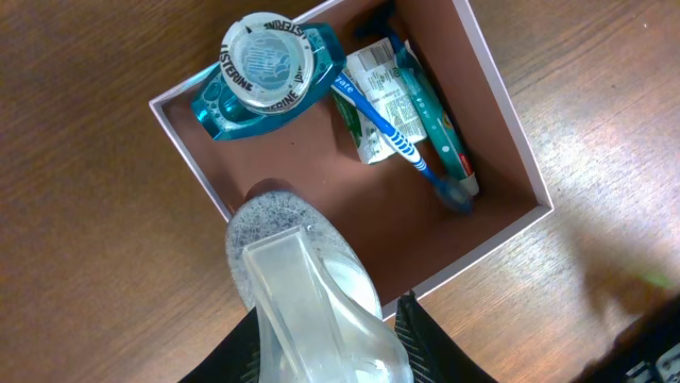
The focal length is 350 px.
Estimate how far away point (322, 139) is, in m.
0.297
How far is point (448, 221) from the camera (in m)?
0.308
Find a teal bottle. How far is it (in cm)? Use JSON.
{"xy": [277, 92], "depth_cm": 11.7}
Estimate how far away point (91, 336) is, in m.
0.294
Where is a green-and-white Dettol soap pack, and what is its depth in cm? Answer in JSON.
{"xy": [372, 70], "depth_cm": 26.1}
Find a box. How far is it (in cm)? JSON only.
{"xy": [417, 244], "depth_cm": 30.9}
